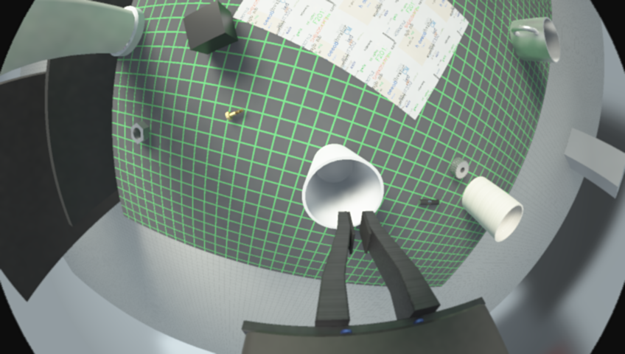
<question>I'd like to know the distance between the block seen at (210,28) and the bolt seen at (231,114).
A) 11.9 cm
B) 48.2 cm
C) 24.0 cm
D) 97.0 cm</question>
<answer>A</answer>
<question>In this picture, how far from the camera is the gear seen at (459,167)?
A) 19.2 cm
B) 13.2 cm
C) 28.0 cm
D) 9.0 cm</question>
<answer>C</answer>
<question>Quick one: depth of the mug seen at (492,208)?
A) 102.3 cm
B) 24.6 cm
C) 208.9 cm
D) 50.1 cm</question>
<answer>B</answer>
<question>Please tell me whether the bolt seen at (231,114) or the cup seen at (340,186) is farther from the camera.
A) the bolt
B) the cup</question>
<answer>B</answer>
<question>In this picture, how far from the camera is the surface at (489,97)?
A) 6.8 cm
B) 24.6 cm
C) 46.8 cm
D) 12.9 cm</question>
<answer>B</answer>
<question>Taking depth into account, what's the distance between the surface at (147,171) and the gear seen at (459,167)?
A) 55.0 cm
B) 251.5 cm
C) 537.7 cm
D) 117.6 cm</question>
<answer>A</answer>
